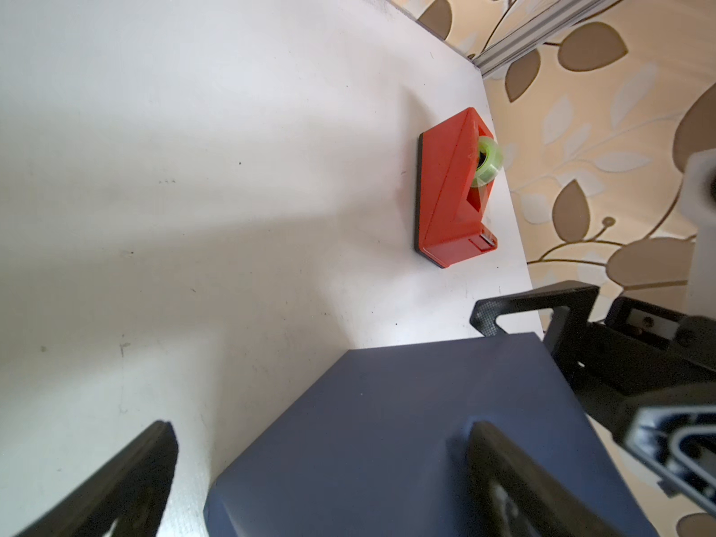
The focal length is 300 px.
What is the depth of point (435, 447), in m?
0.10
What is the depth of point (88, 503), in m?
0.06
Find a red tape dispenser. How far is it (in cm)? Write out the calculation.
Position in the image: (447, 195)
Opposite edges: (455, 263), (461, 111)
Size in pixels = √((461 - 455)² + (263 - 111)²) = 152 px
Real size ≈ 15.9 cm
Distance from the camera = focal length · real size / size in pixels = 300 · 15.9 / 152 = 31.4 cm
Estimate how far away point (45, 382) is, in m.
0.13
